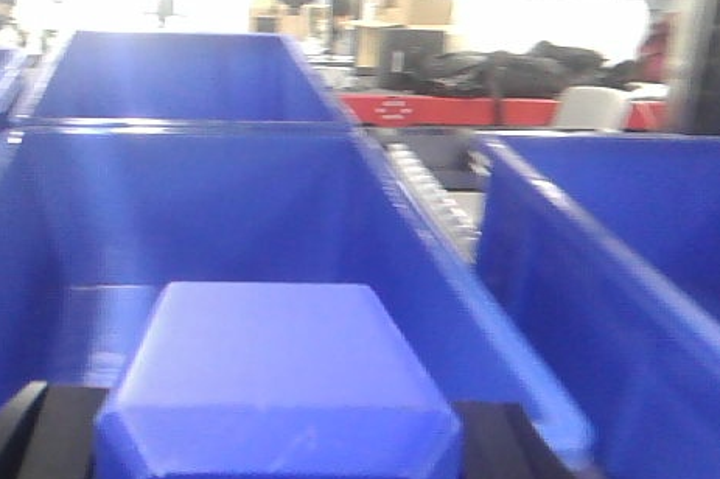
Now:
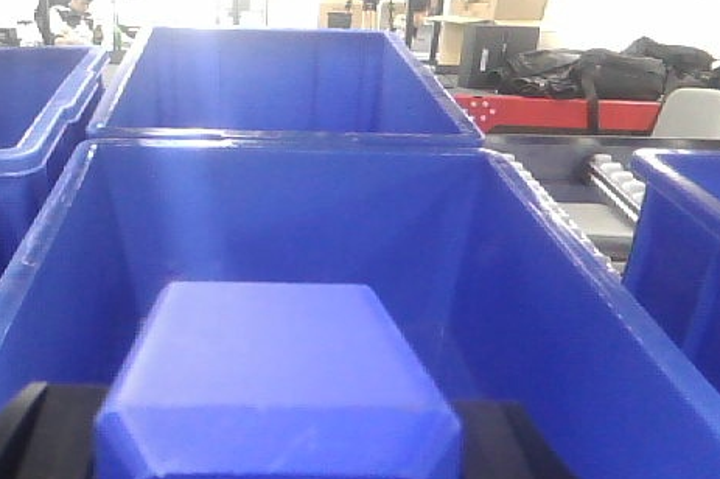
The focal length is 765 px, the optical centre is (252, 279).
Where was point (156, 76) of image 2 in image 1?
[77, 74]
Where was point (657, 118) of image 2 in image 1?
[553, 115]
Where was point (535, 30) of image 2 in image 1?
[442, 33]
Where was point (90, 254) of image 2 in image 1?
[14, 225]
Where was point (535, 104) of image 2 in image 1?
[445, 103]
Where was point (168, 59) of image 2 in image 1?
[89, 59]
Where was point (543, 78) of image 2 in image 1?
[451, 79]
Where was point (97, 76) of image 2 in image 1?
[22, 74]
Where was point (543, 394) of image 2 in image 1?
hidden
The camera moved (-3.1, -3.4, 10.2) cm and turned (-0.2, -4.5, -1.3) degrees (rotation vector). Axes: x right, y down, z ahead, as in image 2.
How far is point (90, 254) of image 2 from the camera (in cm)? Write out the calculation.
Match in image 1: (14, 225)
Lens distortion: small
With the camera's turn undone = (14, 225) rotated by (0.2, 4.5, 1.3) degrees = (80, 219)
Disparity in y = 219 - 254 = -35 px
Pixels from centre = 219 - 279 = -60 px
Depth = (focal length · move down - pixels from centre · move ahead) / disparity = (765 · (-3.4) - (-60) · 10.2) / (-35) = (-2601 - (-612)) / (-35) = -1989 / (-35) = 56.8 cm
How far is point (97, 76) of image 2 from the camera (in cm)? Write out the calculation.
Match in image 1: (22, 74)
Lens distortion: small
With the camera's turn undone = (22, 74) rotated by (0.2, 4.5, 1.3) degrees = (91, 71)
Disparity in x = 91 - 97 = -6 px, too small to triangulate
Depth ≈ 73.5 cm
